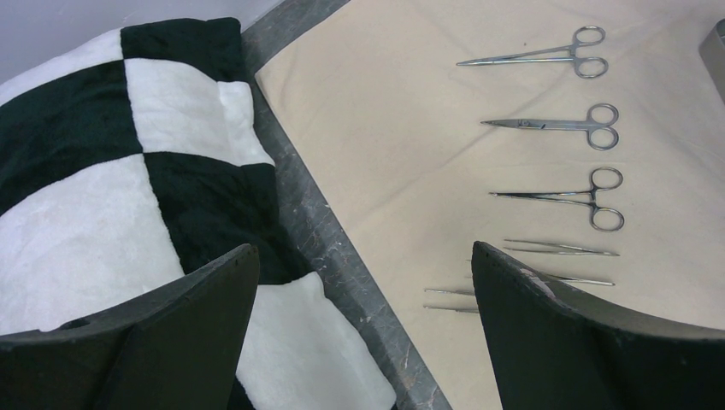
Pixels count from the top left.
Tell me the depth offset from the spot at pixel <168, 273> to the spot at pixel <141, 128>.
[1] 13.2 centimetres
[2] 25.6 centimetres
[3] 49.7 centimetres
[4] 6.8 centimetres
[4] 6.8 centimetres
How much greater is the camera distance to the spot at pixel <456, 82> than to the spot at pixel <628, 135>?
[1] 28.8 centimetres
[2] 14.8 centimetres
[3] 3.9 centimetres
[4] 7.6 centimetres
[4] 7.6 centimetres
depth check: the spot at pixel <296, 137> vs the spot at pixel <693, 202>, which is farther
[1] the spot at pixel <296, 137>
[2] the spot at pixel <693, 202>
[1] the spot at pixel <296, 137>
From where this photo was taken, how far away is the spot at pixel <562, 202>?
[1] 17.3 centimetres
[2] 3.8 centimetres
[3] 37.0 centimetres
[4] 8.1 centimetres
[3] 37.0 centimetres
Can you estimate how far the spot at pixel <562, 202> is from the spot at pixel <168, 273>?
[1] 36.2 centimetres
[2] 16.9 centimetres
[1] 36.2 centimetres
